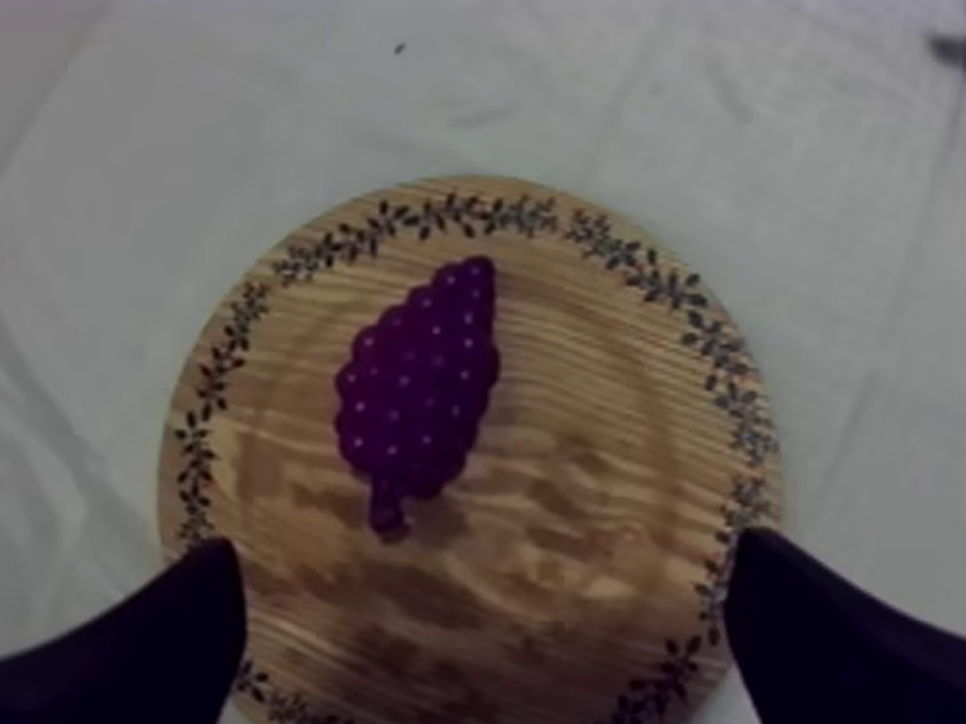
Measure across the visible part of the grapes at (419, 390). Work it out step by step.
True size: about 7.7 cm
Opposite edges: (349, 355), (480, 420)
Apparent size = sqrt((480 - 349)^2 + (420 - 355)^2) = 146 px
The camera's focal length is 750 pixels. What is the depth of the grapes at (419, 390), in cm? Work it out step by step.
Distance from the camera = focal length * true size / apparent size = 750 * 7.7 / 146 = 39.6 cm
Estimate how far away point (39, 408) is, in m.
0.451
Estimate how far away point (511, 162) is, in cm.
40.2
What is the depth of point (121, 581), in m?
0.415
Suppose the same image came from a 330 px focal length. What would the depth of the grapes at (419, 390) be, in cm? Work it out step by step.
Distance from the camera = focal length * true size / apparent size = 330 * 7.7 / 146 = 17.4 cm
